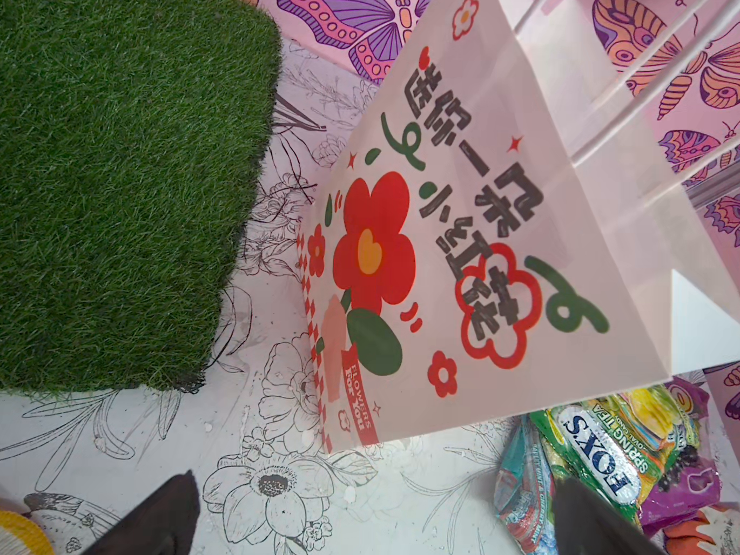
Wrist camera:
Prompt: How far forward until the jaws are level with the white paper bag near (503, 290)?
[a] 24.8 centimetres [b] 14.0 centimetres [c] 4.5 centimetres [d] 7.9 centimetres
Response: [d]

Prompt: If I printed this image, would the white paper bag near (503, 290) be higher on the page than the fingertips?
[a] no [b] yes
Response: [b]

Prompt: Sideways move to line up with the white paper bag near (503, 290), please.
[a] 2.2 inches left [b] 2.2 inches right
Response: [b]

